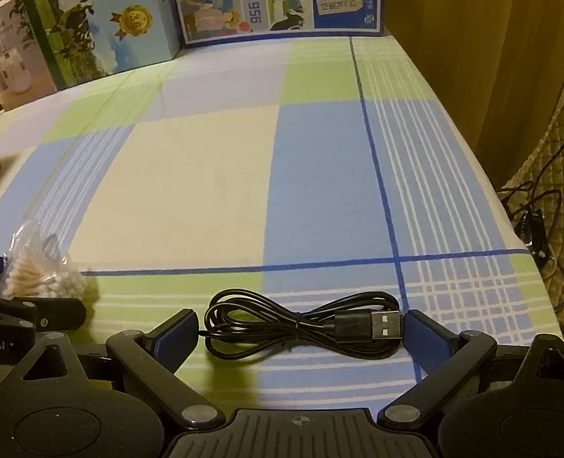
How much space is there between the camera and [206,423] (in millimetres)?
55

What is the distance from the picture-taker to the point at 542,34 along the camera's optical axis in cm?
45.2

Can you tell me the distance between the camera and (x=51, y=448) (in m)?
0.039

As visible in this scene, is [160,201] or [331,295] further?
[160,201]

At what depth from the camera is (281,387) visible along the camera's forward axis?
151mm

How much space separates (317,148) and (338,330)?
0.161 metres

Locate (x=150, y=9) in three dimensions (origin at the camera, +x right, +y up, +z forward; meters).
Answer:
(-0.174, 0.282, 0.357)

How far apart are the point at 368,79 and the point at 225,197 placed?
20.5 cm

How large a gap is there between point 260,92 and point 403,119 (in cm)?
14.2

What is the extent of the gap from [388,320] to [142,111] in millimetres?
323

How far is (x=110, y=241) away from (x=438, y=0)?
0.582 metres

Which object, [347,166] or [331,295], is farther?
[347,166]

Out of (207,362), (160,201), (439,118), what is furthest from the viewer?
(439,118)

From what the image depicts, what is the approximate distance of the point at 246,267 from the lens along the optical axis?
0.646 feet

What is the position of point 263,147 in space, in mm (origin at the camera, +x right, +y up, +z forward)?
(-15, 64, 266)

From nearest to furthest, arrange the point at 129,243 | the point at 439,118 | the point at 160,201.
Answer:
the point at 129,243 < the point at 160,201 < the point at 439,118

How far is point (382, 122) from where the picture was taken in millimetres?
274

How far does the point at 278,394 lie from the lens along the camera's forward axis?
0.149 m

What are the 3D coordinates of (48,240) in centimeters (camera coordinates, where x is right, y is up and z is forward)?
(-17.1, -0.8, 21.0)

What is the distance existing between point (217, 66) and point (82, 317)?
0.324m

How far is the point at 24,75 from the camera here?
15.40 inches

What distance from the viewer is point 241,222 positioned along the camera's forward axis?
22.0 centimetres

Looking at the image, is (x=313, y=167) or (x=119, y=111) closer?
(x=313, y=167)
